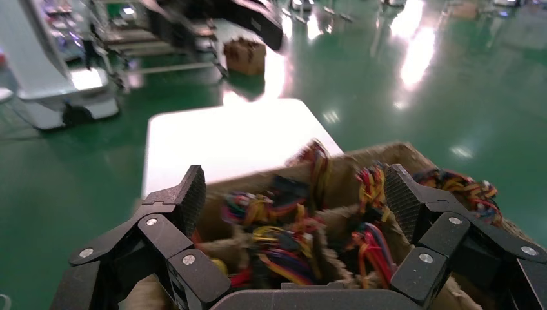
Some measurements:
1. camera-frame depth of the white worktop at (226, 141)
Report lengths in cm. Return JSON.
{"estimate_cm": 84.9}
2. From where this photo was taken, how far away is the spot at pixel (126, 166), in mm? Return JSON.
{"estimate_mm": 1699}
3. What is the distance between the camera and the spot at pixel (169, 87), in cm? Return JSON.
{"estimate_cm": 256.3}
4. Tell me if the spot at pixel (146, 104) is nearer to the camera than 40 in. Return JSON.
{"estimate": false}
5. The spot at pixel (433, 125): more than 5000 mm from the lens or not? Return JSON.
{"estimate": false}
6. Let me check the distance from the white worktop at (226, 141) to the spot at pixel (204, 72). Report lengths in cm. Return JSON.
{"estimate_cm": 223.2}
